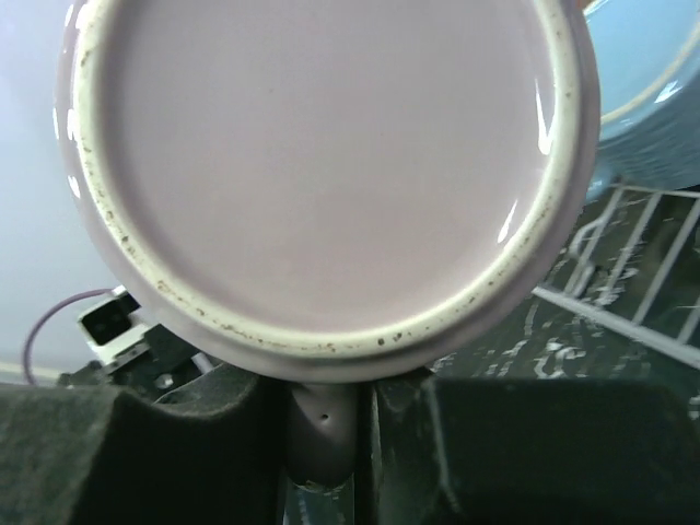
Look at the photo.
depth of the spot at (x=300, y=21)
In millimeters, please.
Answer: Around 83 millimeters
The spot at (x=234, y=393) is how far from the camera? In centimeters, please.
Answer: Around 7.3 centimeters
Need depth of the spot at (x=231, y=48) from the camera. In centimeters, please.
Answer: Around 8.3 centimeters
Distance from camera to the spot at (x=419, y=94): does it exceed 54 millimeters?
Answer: Yes
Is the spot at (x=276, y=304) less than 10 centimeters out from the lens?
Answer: Yes
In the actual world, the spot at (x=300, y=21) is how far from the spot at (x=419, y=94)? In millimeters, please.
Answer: Around 27 millimeters
